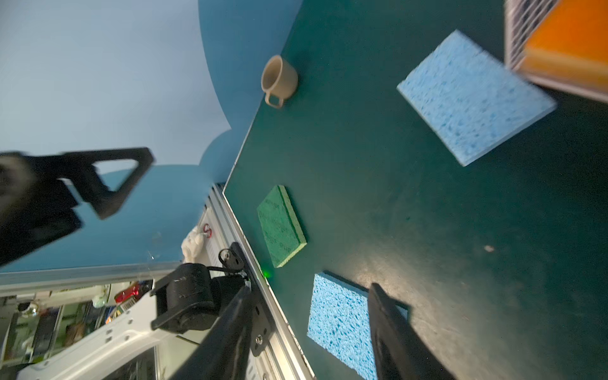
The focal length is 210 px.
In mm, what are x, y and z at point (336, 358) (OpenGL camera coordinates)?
(42, -217, -275)

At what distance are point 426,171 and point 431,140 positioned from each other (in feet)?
0.110

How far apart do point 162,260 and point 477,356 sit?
29.77 inches

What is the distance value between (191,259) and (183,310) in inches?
12.48

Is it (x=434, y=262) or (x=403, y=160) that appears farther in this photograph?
(x=403, y=160)

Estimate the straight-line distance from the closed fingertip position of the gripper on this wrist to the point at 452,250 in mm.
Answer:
185

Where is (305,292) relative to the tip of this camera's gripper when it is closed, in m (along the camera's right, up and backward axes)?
(0.001, -0.111, -0.232)

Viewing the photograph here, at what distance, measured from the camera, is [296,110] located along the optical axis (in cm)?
42.3

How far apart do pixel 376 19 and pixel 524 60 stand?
0.210 metres

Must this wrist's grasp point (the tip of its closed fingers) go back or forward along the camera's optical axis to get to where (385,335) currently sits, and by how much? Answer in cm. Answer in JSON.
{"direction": "back", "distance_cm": 1.9}

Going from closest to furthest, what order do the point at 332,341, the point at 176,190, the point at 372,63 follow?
1. the point at 332,341
2. the point at 372,63
3. the point at 176,190

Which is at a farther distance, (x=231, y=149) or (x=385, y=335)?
(x=231, y=149)

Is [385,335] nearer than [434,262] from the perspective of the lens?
Yes

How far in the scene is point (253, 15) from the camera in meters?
0.487

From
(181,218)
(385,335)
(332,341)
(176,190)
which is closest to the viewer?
(385,335)

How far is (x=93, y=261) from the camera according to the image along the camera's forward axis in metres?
0.549

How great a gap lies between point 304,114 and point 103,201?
1.013 ft

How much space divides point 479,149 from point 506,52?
0.266 feet

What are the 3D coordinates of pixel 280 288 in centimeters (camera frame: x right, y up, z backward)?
(-4.0, -17.4, -36.5)

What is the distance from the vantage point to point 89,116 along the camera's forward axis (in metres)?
0.421

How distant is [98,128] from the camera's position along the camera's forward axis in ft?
1.429

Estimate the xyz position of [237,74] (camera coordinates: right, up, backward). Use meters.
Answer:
(-0.166, 0.242, -0.528)

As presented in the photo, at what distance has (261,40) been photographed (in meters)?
0.520

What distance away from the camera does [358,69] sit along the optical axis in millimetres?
331

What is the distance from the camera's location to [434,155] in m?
0.235

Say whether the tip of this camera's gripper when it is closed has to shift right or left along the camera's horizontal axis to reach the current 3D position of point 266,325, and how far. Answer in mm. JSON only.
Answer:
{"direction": "left", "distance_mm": 64}

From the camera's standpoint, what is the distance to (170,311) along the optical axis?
0.982 feet
